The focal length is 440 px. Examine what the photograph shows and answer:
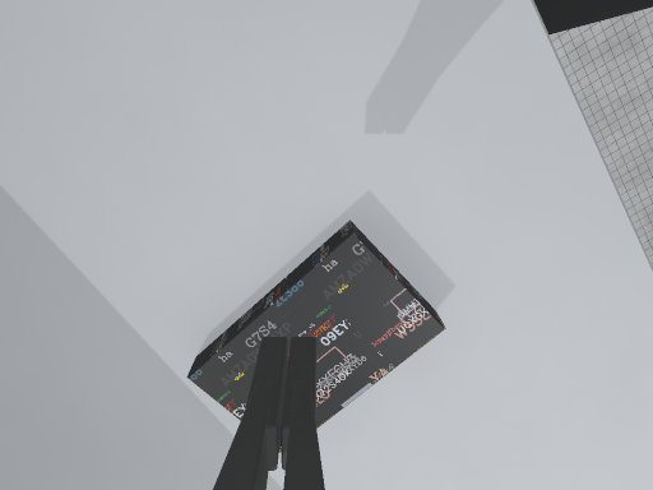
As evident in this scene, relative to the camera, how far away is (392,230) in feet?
0.738

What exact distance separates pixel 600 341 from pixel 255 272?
0.200 metres

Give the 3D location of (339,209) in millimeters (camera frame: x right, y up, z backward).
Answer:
(7, 18, -221)

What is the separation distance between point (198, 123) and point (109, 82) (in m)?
0.043

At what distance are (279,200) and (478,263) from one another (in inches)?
4.34

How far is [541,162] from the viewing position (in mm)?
216

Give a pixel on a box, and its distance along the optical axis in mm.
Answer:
[333, 310], 216 mm

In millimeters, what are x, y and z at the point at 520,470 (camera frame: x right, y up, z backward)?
(125, -144, -279)

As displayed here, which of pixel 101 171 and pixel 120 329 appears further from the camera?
pixel 120 329

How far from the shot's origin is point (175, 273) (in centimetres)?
22.9

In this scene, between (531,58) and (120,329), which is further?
(120,329)

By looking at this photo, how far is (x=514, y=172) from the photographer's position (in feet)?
0.712

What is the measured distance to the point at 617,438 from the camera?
27.3cm

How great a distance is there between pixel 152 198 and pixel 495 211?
17.3 cm

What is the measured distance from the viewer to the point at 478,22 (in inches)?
7.67

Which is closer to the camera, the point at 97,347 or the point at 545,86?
the point at 545,86

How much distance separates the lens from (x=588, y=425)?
26.9cm

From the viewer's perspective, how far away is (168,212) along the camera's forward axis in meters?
0.219
